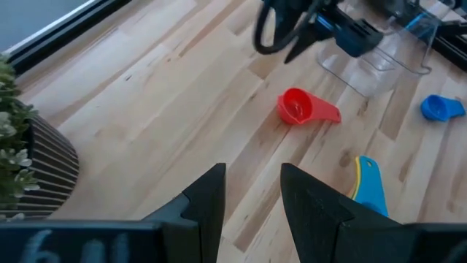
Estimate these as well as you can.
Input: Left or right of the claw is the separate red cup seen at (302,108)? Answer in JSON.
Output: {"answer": "right"}
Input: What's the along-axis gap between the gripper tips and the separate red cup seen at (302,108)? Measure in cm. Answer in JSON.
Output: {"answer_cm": 30.6}
